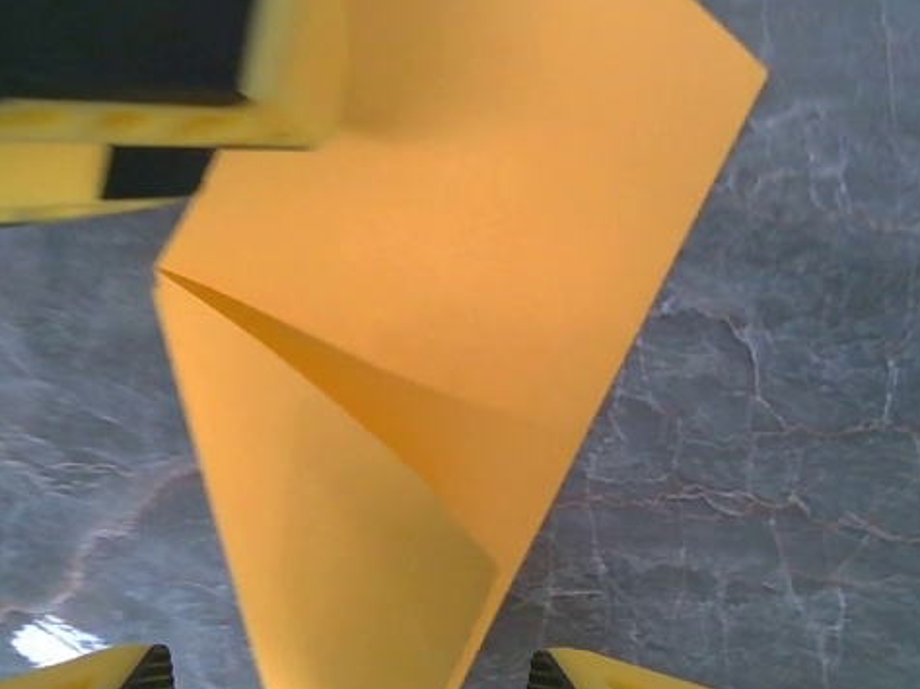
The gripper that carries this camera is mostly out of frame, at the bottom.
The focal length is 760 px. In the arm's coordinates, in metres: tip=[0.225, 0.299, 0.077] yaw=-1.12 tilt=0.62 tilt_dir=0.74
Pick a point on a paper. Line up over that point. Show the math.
Paper: at (403, 308)
Where the gripper would land: (410, 612)
Error right in the image ≈ -0.001 m
Error up in the image ≈ 0.063 m
Image right, in the arm's axes = (cos(yaw), sin(yaw)) = (cos(-1.12), sin(-1.12)) = (0.436, -0.900)
Image up, in the arm's axes = (-sin(yaw), cos(yaw)) = (0.900, 0.436)
Move = error right × image right + error up × image up = -0.001 × (0.436, -0.900) + 0.063 × (0.900, 0.436) = (0.056, 0.028) m
Goal = tip + move = (0.225, 0.299) + (0.056, 0.028) = (0.281, 0.327) m
Length of the move = √(0.056² + 0.028²) = 0.063 m
Lined up already (within 0.02 m)? 0.063 ≥ 0.02, so no
